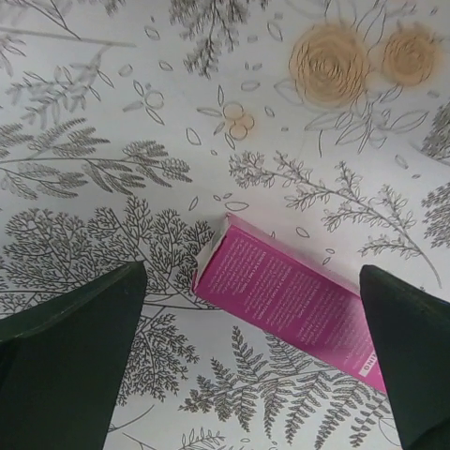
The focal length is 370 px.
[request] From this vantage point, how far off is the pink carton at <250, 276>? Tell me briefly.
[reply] Close to 14.7 centimetres.
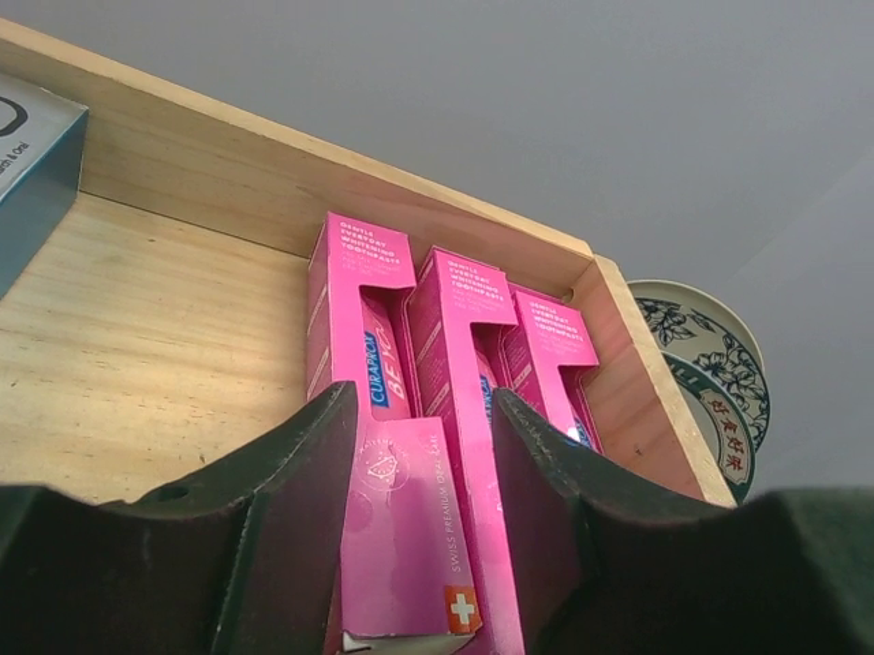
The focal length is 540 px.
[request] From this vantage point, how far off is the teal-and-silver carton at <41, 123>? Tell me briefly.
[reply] Close to 16.7 centimetres.
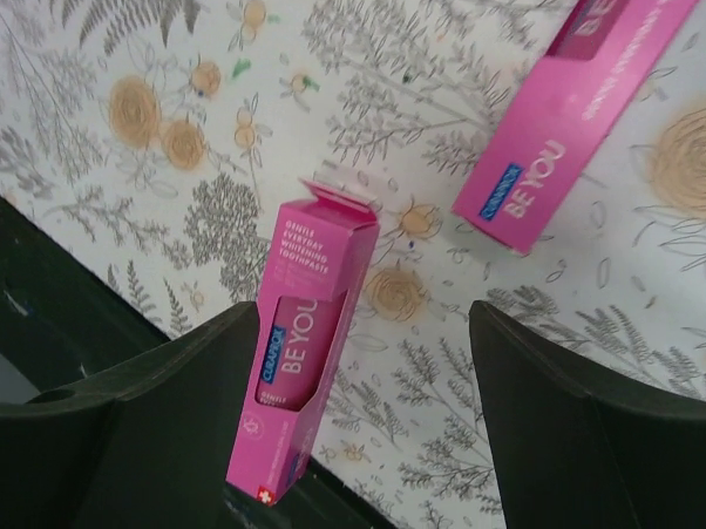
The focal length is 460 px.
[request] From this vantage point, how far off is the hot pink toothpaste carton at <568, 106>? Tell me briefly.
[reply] Close to 15.3 centimetres.
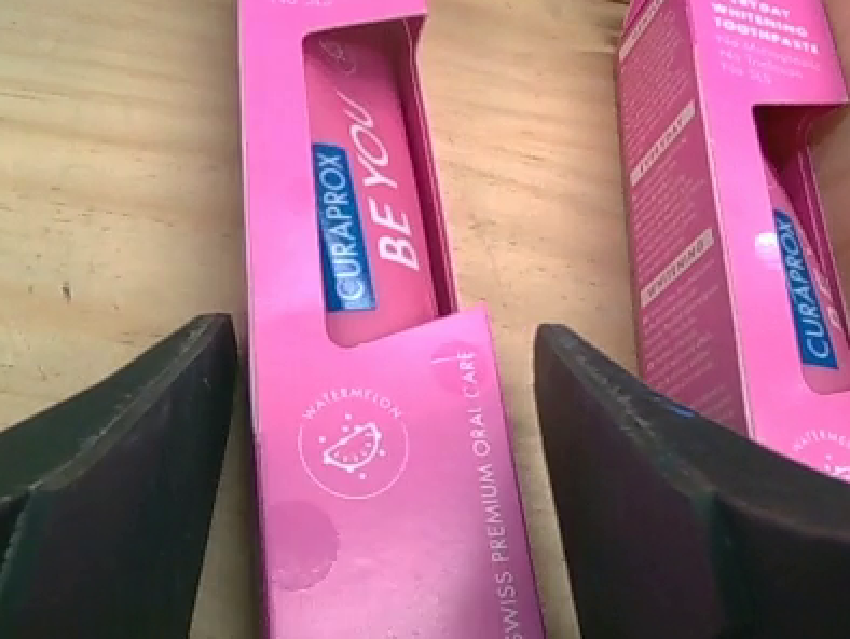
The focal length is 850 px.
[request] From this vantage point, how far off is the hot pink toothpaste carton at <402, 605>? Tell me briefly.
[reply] Close to 10.6 centimetres.
